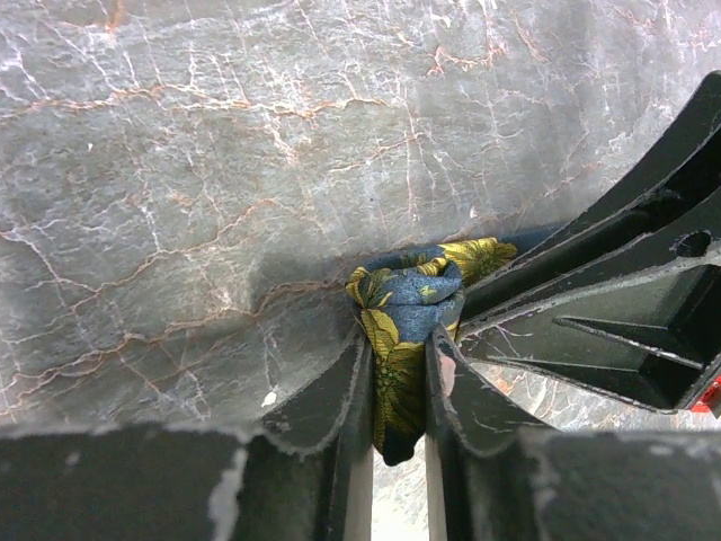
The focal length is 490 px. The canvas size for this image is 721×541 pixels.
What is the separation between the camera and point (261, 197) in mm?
146

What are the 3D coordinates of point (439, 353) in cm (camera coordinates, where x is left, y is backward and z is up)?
(-1.8, -11.1, -1.9)

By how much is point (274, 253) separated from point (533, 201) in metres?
0.128

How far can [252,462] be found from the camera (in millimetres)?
37

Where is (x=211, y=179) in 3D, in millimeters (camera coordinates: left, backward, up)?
(40, -138, 25)

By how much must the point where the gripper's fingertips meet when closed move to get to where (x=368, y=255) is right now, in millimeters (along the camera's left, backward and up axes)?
(9, -18, 24)

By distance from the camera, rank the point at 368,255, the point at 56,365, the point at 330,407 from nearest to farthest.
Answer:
the point at 330,407, the point at 56,365, the point at 368,255

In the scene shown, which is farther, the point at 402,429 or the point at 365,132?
the point at 365,132

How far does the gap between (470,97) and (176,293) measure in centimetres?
13.4

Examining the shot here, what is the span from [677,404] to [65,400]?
0.588 ft

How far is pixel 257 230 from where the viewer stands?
0.476 ft

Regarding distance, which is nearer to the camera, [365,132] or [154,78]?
[154,78]

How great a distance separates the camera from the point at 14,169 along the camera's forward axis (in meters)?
0.114

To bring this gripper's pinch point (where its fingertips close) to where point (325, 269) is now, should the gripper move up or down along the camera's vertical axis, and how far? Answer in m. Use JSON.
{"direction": "up", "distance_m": 0.019}

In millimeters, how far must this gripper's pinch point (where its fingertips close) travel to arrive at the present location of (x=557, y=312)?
51

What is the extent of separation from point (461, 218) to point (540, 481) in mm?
167

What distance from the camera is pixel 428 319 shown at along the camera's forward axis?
0.121m

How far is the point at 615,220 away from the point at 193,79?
0.134m

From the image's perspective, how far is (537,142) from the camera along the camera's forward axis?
219mm

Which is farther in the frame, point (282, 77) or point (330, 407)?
point (282, 77)

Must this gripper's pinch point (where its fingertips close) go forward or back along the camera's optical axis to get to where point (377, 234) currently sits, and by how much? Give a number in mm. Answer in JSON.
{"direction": "forward", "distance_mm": 20}

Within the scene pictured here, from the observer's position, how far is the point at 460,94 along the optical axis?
19.0cm

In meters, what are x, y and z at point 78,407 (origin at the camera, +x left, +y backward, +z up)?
(0.067, -0.121, -0.033)

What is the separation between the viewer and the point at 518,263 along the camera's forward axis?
0.545 feet

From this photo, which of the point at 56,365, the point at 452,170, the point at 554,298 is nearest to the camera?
the point at 56,365

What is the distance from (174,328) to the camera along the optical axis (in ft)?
0.436

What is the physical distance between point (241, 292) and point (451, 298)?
60 mm
